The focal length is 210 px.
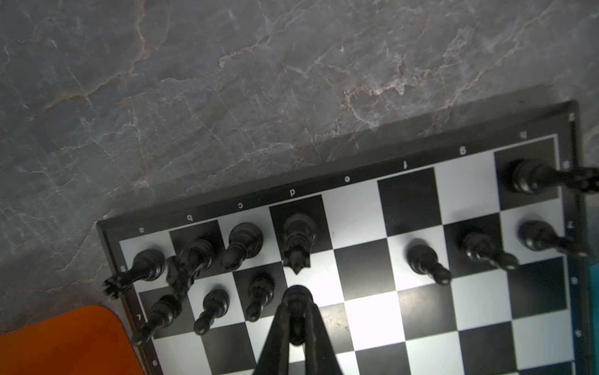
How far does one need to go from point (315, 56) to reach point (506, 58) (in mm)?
111

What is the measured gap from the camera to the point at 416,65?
12.8 centimetres

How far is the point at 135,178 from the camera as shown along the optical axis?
0.14m

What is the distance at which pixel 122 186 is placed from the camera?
144mm

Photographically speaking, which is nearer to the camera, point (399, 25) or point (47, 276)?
point (399, 25)

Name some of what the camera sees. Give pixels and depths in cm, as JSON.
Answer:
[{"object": "black-and-silver checkered board", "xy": [370, 314], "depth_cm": 12.8}]

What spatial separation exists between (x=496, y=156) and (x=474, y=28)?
0.232 feet

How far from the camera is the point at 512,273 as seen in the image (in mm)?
122

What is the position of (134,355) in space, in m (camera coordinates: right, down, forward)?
(-0.121, 0.116, 0.154)

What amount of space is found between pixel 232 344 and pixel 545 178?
0.19 metres

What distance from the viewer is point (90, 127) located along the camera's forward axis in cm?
14.0

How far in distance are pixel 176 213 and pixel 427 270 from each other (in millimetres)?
144

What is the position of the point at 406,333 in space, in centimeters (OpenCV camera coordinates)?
(6.6, 8.3, 12.8)

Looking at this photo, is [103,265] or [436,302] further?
[103,265]

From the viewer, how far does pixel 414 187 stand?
0.390 ft

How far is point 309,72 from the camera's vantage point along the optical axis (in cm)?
13.1

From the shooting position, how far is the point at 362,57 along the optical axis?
0.13m
